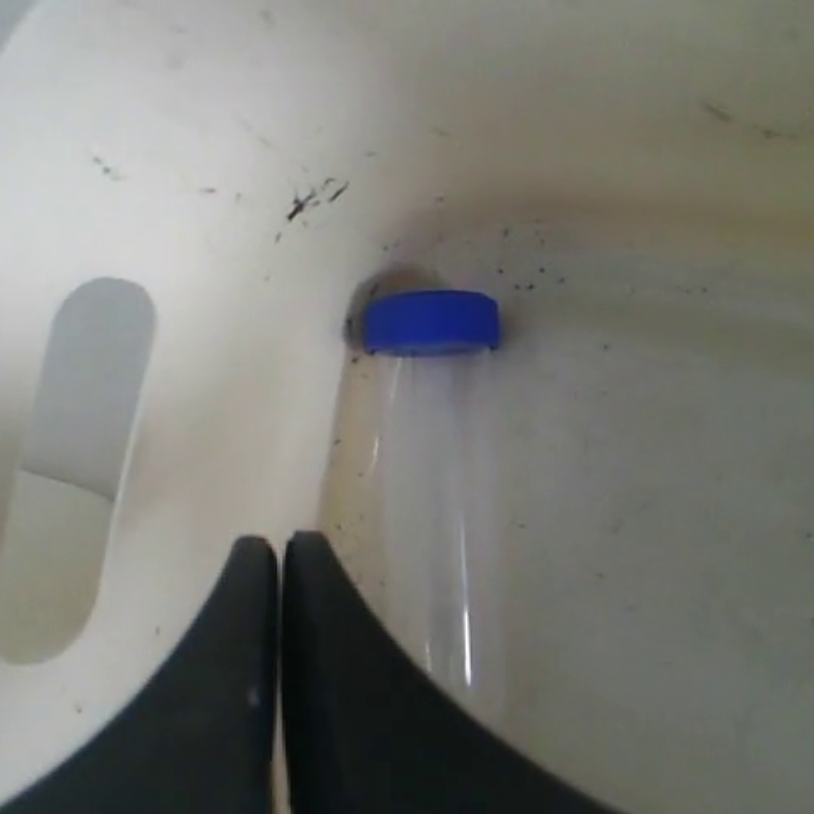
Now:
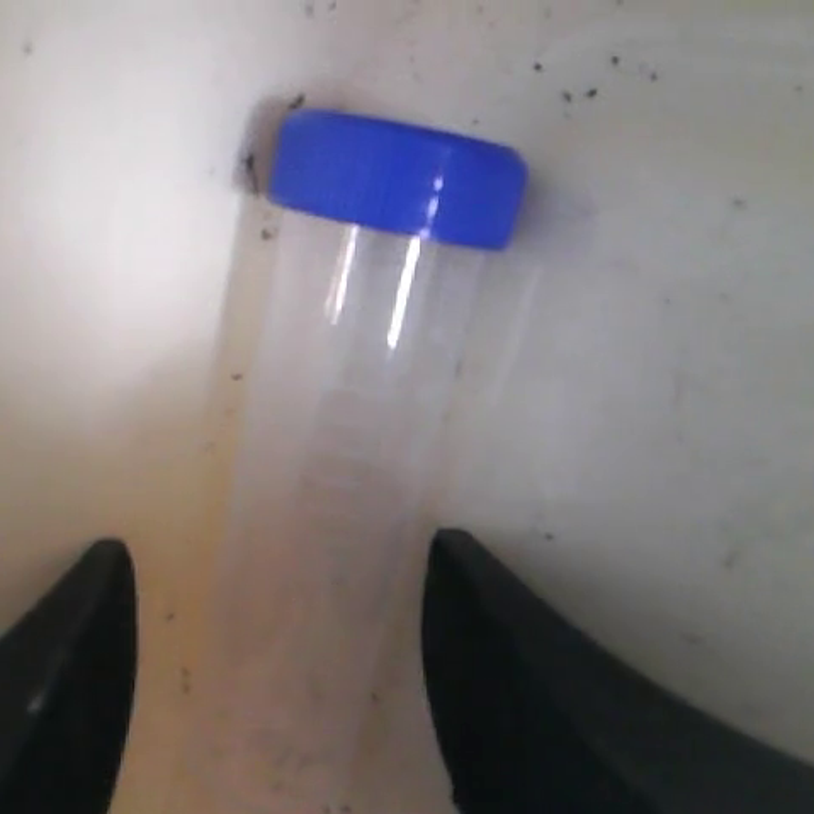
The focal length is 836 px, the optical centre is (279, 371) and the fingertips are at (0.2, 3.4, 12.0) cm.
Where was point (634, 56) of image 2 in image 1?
[551, 270]
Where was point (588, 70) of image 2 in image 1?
[528, 275]
